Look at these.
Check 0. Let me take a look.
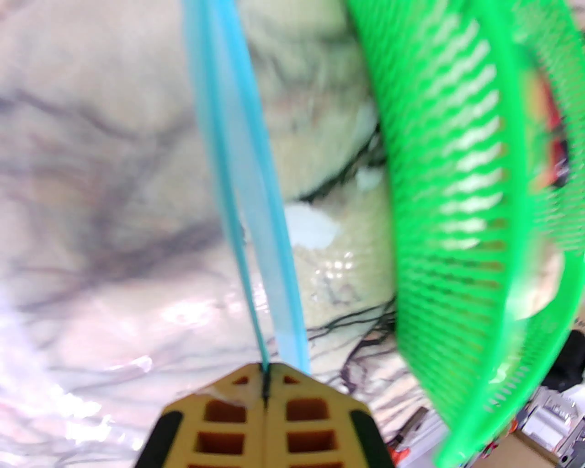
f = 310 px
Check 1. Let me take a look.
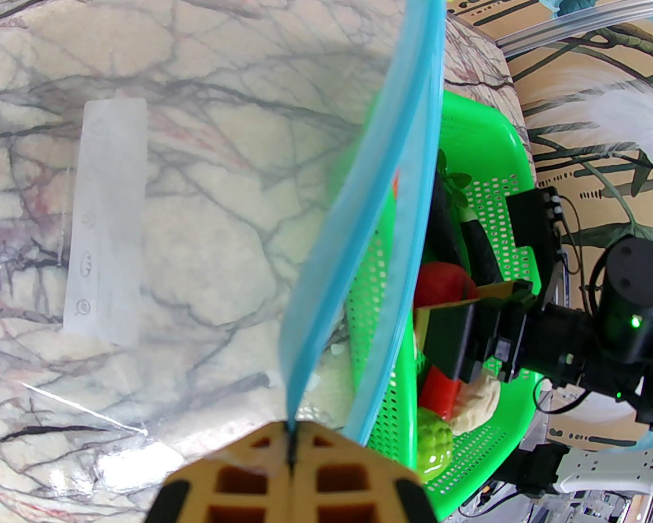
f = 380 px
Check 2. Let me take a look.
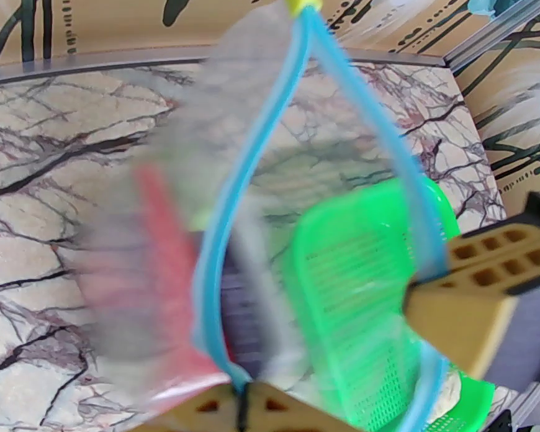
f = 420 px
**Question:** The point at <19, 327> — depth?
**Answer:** The depth of the point at <19, 327> is 0.35 metres.

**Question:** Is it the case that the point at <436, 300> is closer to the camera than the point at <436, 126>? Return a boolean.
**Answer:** True

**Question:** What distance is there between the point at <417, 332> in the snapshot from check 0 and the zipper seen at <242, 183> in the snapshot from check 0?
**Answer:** The direct distance between the point at <417, 332> in the snapshot from check 0 and the zipper seen at <242, 183> in the snapshot from check 0 works out to 0.12 metres.

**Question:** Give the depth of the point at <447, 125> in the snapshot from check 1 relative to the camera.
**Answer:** Along the camera's viewing axis, the point at <447, 125> in the snapshot from check 1 is 0.31 metres out.

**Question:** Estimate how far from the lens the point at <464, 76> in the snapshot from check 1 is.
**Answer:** The point at <464, 76> in the snapshot from check 1 has a depth from the camera of 0.49 metres.

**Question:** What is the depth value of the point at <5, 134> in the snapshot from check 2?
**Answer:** The point at <5, 134> in the snapshot from check 2 lies at roughly 0.38 metres from the camera.

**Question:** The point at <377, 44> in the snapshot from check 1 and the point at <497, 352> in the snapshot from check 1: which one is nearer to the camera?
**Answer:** Looking at the point at <377, 44> in the snapshot from check 1 and the point at <497, 352> in the snapshot from check 1, what sits nearer the lens is the point at <497, 352> in the snapshot from check 1.

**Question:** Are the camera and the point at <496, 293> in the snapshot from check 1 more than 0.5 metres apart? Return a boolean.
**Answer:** False

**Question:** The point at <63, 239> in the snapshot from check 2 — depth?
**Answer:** The camera's distance to the point at <63, 239> in the snapshot from check 2 comes out to 0.39 metres.

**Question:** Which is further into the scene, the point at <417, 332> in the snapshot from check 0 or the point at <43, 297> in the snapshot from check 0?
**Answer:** Between the point at <417, 332> in the snapshot from check 0 and the point at <43, 297> in the snapshot from check 0, the one lying at greater depth is the point at <417, 332> in the snapshot from check 0.

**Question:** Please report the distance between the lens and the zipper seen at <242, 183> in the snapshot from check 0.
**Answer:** The camera sees the zipper seen at <242, 183> in the snapshot from check 0 at a depth of 0.13 metres.

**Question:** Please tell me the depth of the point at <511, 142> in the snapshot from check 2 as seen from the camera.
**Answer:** The distance between the lens and the point at <511, 142> in the snapshot from check 2 is 0.78 metres.

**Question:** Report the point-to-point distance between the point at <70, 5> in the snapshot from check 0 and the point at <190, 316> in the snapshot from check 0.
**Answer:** The distance of the point at <70, 5> in the snapshot from check 0 from the point at <190, 316> in the snapshot from check 0 is about 0.16 metres.

